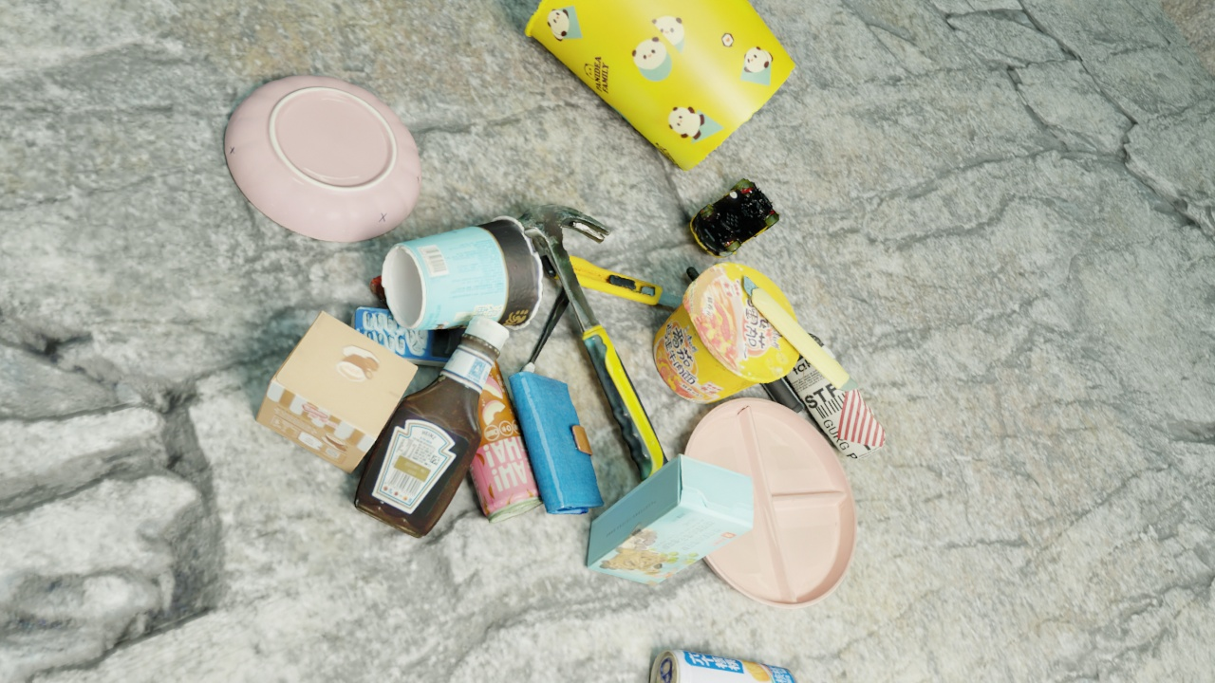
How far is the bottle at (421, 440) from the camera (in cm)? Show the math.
Endpoints: (494, 321), (385, 523)
True size ~ 20.0 cm
Size in the image = sqrt((494 - 385)**2 + (523 - 321)**2) = 230 px
Focal length ~ 870 px
Depth = focal length * true size / size in the image = 870 * 20.0 / 230 = 75.7 cm
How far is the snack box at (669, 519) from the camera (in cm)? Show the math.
Endpoints: (590, 569), (748, 476)
True size ~ 16.5 cm
Size in the image = sqrt((748 - 590)**2 + (569 - 476)**2) = 183 px
Depth = focal length * true size / size in the image = 870 * 16.5 / 183 = 78.4 cm
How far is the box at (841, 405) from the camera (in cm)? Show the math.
Endpoints: (799, 359), (873, 451)
True size ~ 14.1 cm
Size in the image = sqrt((873 - 799)**2 + (451 - 359)**2) = 118 px
Depth = focal length * true size / size in the image = 870 * 14.1 / 118 = 104.0 cm
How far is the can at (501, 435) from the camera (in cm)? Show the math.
Endpoints: (491, 369), (534, 508)
True size ~ 13.4 cm
Size in the image = sqrt((534 - 491)**2 + (508 - 369)**2) = 145 px
Depth = focal length * true size / size in the image = 870 * 13.4 / 145 = 80.4 cm
